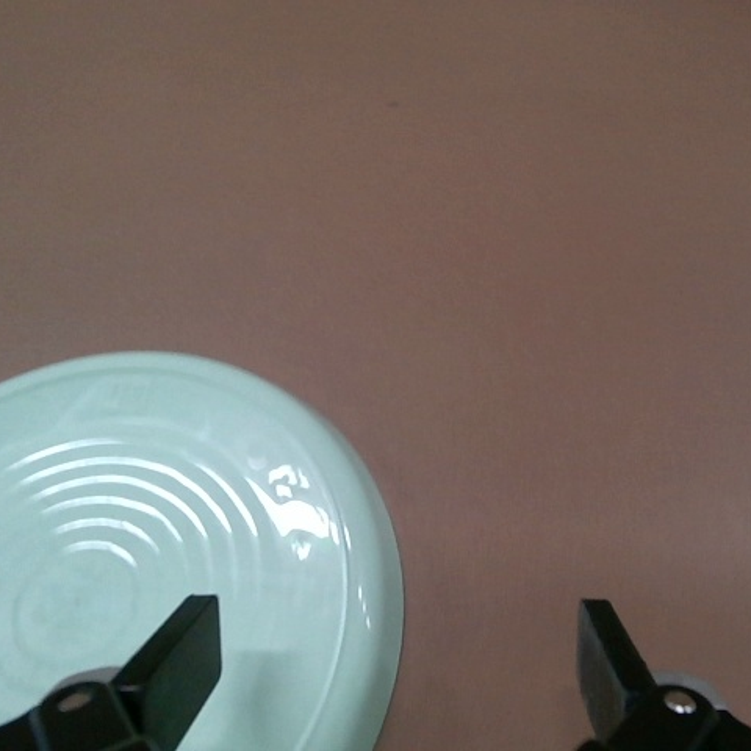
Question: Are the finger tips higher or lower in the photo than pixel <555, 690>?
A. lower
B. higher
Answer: B

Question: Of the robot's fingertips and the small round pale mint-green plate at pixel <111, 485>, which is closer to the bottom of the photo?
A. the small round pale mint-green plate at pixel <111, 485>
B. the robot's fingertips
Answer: B

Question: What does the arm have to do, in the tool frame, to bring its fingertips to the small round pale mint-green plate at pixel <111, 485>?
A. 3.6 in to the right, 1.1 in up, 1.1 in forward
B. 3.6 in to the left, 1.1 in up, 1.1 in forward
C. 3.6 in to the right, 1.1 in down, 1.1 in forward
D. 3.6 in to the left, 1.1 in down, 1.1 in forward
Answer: B

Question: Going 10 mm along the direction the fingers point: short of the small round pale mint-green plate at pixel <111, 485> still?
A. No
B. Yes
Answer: B

